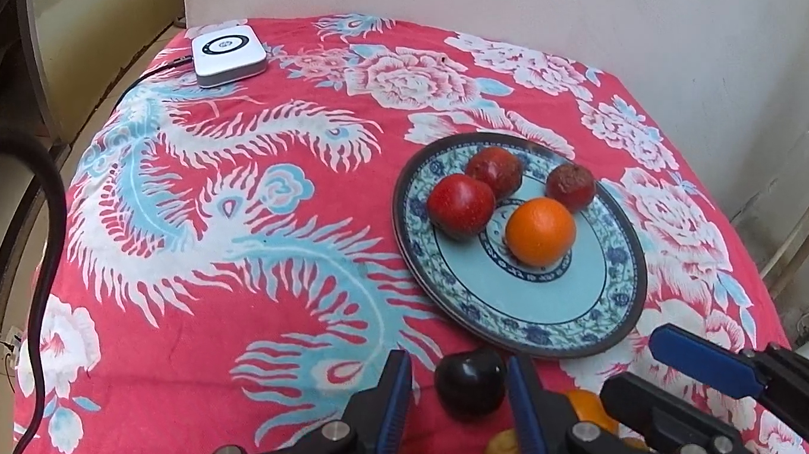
Hit the plate at (569, 308) from its right side, as seen in the image: would it move toward the picture's middle?
Answer: yes
If the image were mirrored left to right before planning, on which side, left or right, would the plate at (569, 308) appear?
Answer: left
